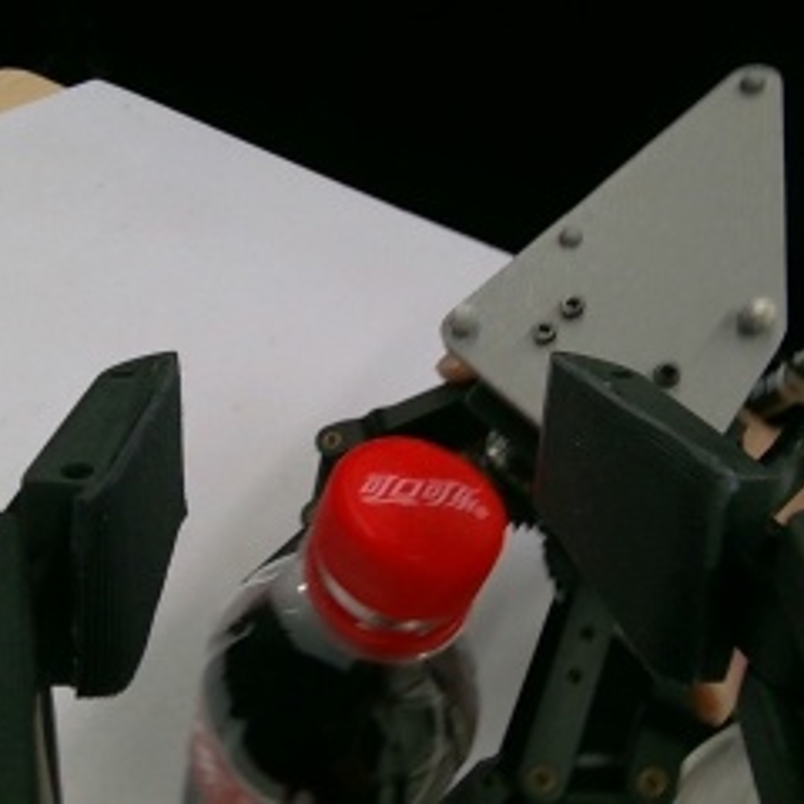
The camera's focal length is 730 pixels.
the red cap seen at column 410, row 517 grip opening:
0.030 m
the bottle seen at column 336, row 708 z distance from camera:
0.134 m
